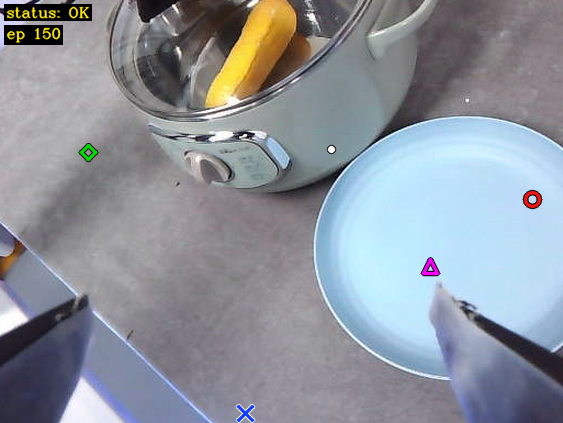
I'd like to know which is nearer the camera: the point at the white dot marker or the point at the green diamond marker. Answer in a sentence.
In the comparison between the point at the white dot marker and the point at the green diamond marker, the closer to the camera is the point at the white dot marker.
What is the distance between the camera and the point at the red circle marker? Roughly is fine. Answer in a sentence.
The distance between the lens and the point at the red circle marker is 368 mm.
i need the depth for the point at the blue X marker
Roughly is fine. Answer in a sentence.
The point at the blue X marker is at a depth of 386 mm.
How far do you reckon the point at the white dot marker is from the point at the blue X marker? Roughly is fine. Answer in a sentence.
A straight line from the point at the white dot marker to the point at the blue X marker would be 218 mm long.
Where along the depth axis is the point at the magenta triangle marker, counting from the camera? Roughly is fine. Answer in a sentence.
In this image, the depth of the point at the magenta triangle marker is roughly 377 mm.
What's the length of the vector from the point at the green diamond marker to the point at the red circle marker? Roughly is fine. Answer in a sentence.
In the real scene, the point at the green diamond marker and the point at the red circle marker are separated by 477 mm, point to point.
